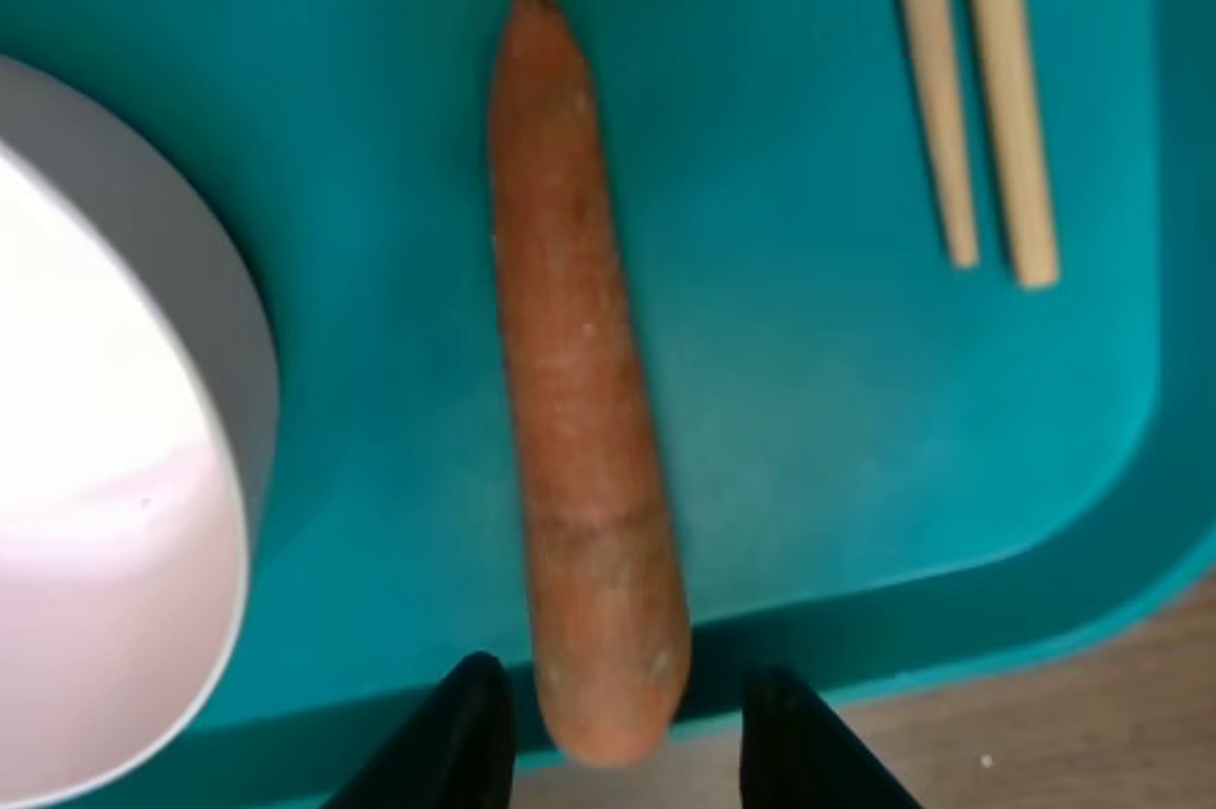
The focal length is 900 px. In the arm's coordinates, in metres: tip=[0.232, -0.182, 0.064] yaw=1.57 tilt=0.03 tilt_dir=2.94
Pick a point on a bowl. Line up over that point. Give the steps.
Bowl: pixel (9, 378)
Spot straight below the gripper: (624, 478)
Gap right in the image ≈ -0.106 m
Gap up in the image ≈ 0.006 m
Image right, in the arm's axes = (cos(yaw), sin(yaw)) = (cos(1.57), sin(1.57)) = (0.001, 1.000)
Image up, in the arm's axes = (-sin(yaw), cos(yaw)) = (-1.000, 0.001)
Move = gap right × image right + gap up × image up = -0.106 × (0.001, 1.000) + 0.006 × (-1.000, 0.001) = (-0.006, -0.106) m
New position = tip + move = (0.232, -0.182) + (-0.006, -0.106) = (0.226, -0.288) m
Distance to move = √((-0.006)² + (-0.106)²) = 0.106 m
Lined up before the move (within 0.02 m)? 0.106 ≥ 0.02, so no
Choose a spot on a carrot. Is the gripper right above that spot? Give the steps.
Carrot: pixel (602, 558)
Spot straight below the gripper: (624, 478)
Gap right in the image ≈ -0.003 m
Gap up in the image ≈ -0.013 m
Image right, in the arm's axes = (cos(yaw), sin(yaw)) = (cos(1.57), sin(1.57)) = (0.001, 1.000)
Image up, in the arm's axes = (-sin(yaw), cos(yaw)) = (-1.000, 0.001)
Move = gap right × image right + gap up × image up = -0.003 × (0.001, 1.000) + (-0.013) × (-1.000, 0.001) = (0.013, -0.003) m
New position = tip + move = (0.232, -0.182) + (0.013, -0.003) = (0.245, -0.185) m
Distance to move = √(0.013² + (-0.003)²) = 0.013 m
Lined up (within 0.02 m)? 0.013 < 0.02, so yes
